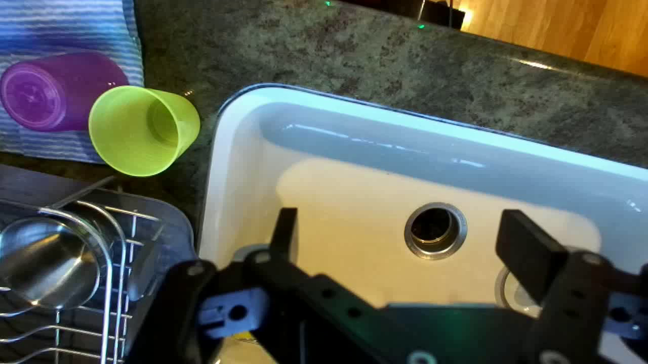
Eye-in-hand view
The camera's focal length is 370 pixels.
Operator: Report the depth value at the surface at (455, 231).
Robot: 47.3 cm
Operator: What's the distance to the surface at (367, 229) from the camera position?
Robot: 46.4 cm
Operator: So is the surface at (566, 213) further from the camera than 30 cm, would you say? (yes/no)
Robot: yes
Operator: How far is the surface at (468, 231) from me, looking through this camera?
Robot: 46.5 cm
